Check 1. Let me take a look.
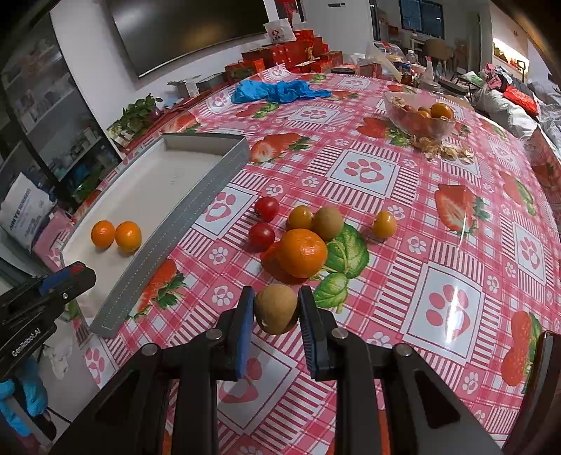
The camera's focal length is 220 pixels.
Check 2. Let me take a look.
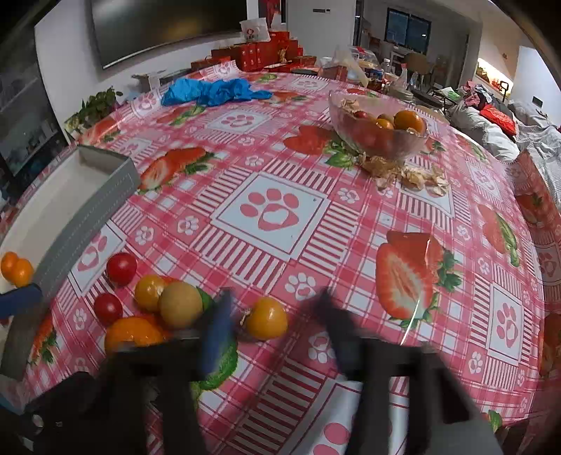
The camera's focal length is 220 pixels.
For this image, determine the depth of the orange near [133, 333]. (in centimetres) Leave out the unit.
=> 9
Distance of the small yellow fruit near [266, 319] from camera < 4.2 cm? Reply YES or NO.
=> NO
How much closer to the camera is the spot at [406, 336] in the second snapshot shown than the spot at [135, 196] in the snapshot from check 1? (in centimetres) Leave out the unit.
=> 19
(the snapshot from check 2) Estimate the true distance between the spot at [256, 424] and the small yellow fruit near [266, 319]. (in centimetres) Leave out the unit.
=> 6
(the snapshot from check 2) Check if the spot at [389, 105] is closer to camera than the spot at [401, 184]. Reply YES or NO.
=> NO
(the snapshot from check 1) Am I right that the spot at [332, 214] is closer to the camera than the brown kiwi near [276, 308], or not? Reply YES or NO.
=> NO
